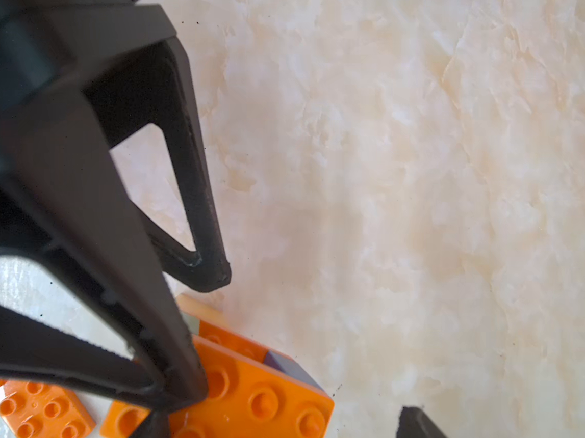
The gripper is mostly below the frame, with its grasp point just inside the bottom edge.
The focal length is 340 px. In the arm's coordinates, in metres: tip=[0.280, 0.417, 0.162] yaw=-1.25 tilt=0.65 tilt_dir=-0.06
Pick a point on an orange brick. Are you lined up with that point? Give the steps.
Orange brick: at (49, 421)
Where the gripper would land if lowered vertically: (277, 421)
Gap right in the image ≈ -0.101 m
Gap up in the image ≈ -0.036 m
Image right, in the arm's axes = (cos(yaw), sin(yaw)) = (cos(-1.25), sin(-1.25)) = (0.315, -0.949)
Image up, in the arm's axes = (-sin(yaw), cos(yaw)) = (0.949, 0.315)
Move = gap right · image right + gap up · image up = -0.101 · (0.315, -0.949) + (-0.036) · (0.949, 0.315) = (-0.066, 0.085) m
Goal = tip + move = (0.280, 0.417) + (-0.066, 0.085) = (0.214, 0.502) m
Distance to move = √((-0.066)² + 0.085²) = 0.108 m
Lined up (within 0.02 m)? 0.108 ≥ 0.02, so no
